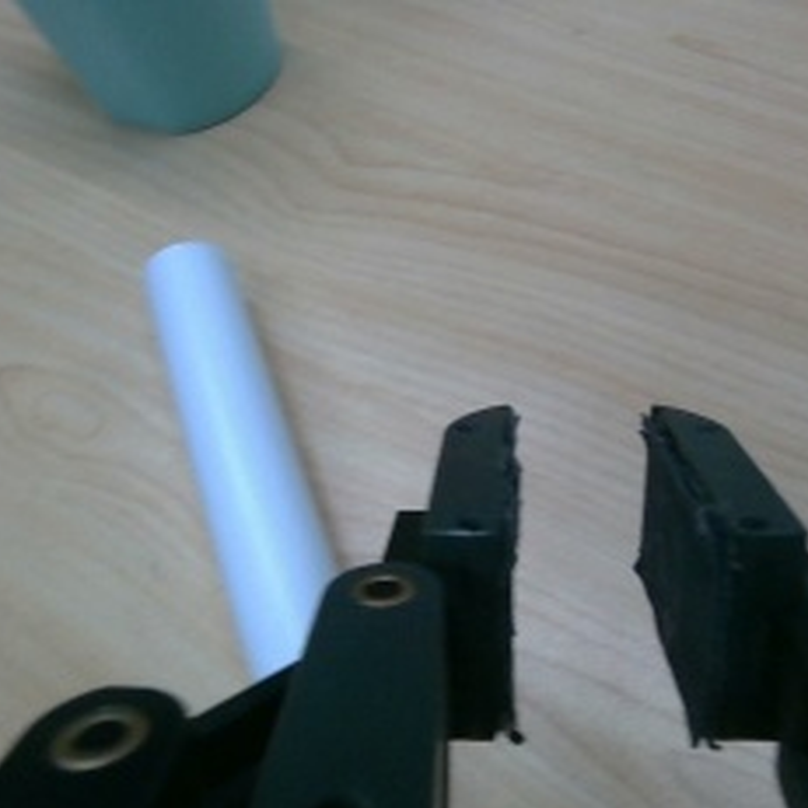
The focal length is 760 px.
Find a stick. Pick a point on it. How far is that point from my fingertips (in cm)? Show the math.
Where the fingertips would meet: at (576, 463), depth ≈ 11.2 cm
Stick: at (232, 435), depth ≈ 18.4 cm
Ahead = object depth - fingertip depth = 18.4 - 11.2 = 7.2 cm
Right of the fingertips ≈ -7.8 cm
Down from the fingertips ≈ -0.3 cm
Distance = sqrt(ahead^2 + right^2 + down^2) = sqrt(7.2^2 + (-7.8)^2 + (-0.3)^2) = 10.6 cm
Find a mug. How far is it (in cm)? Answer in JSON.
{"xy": [152, 54], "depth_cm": 25.0}
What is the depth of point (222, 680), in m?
0.171
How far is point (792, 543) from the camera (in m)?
0.074
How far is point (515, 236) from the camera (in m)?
0.236
